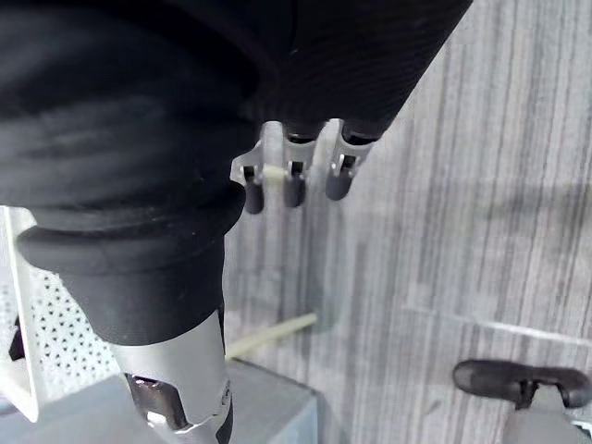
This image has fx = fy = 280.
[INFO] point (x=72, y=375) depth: 17.0 inches.
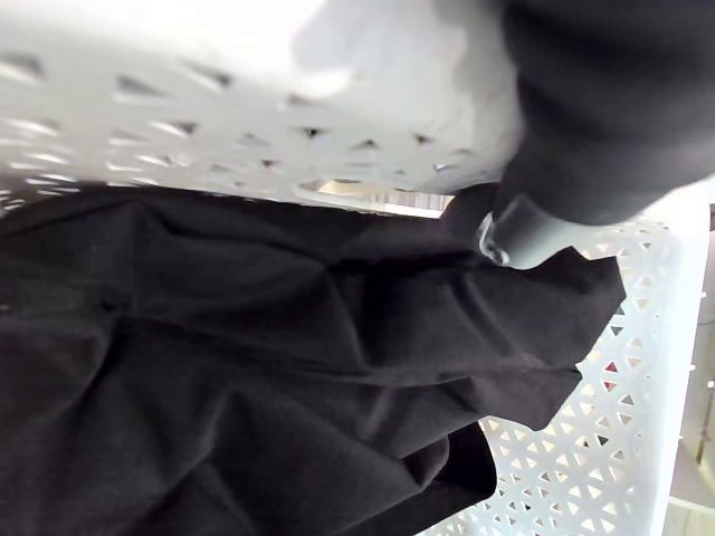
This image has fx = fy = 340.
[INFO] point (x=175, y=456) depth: 4.1 inches.
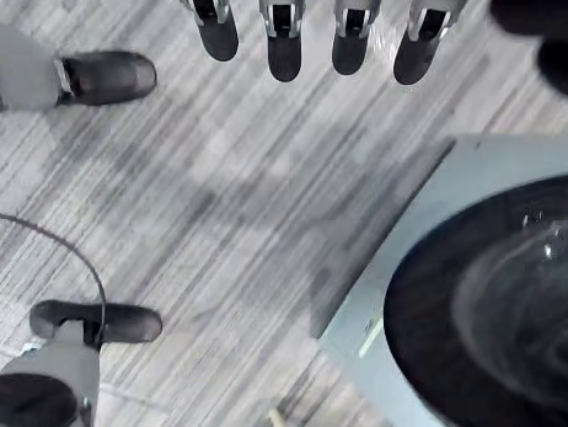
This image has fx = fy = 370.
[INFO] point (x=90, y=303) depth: 24.2 inches.
